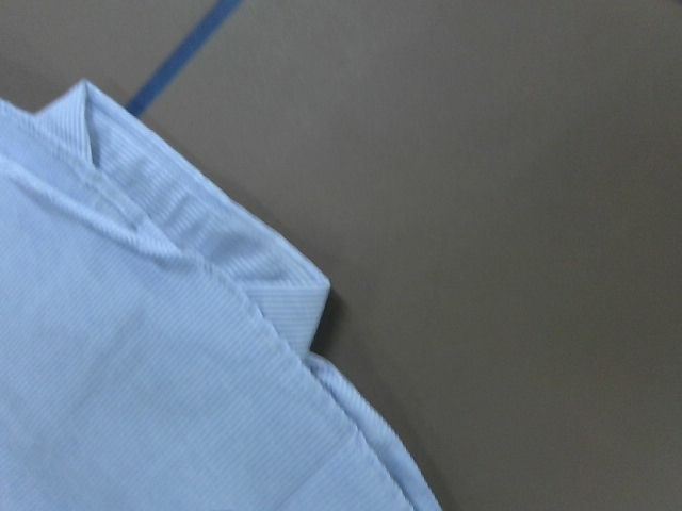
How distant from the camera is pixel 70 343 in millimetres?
227

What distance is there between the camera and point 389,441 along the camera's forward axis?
0.20 m

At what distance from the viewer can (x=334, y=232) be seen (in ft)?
0.72

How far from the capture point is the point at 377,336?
0.704 feet

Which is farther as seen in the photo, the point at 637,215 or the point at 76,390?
the point at 76,390

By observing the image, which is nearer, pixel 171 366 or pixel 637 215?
pixel 637 215

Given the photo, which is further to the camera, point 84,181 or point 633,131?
point 84,181

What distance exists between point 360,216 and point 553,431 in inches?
4.70

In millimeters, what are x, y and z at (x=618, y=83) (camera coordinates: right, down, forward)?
(113, -70, 201)

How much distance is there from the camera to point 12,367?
0.23 meters

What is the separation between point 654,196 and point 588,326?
0.191 ft

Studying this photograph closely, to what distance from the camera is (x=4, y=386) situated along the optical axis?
235 mm

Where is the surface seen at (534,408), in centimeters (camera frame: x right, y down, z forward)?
(7.9, 6.3, 20.2)

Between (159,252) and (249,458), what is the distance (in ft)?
0.32

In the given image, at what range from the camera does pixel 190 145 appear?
0.23m

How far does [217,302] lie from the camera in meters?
0.21

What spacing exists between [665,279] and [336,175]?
0.462ft

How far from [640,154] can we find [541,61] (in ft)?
0.18

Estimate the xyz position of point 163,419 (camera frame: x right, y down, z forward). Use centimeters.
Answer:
(-8.0, 7.4, 22.0)

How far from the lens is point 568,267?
7.94 inches

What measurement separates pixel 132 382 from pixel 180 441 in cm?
3.4
